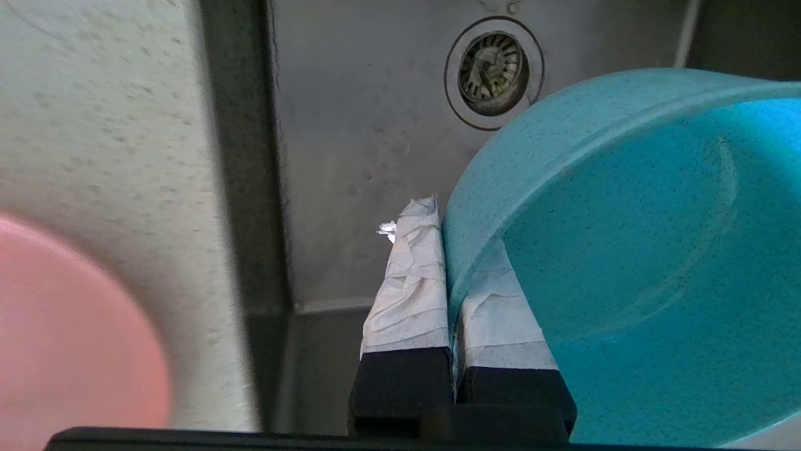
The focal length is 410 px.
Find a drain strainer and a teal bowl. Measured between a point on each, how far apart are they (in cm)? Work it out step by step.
Drain strainer: at (492, 66), depth ≈ 45.3 cm
Teal bowl: at (626, 251), depth ≈ 17.5 cm
Offset across the image ≈ 19.2 cm
Depth offset = 45.3 − 17.5 = 27.8 cm
Distance = √(offset across the image² + depth offset²) = √(19.2² + 27.8²) = 33.8 cm
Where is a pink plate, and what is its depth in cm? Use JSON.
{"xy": [62, 326], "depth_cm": 21.1}
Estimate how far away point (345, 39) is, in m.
0.404
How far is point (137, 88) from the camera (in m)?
0.190
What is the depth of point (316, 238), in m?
0.461
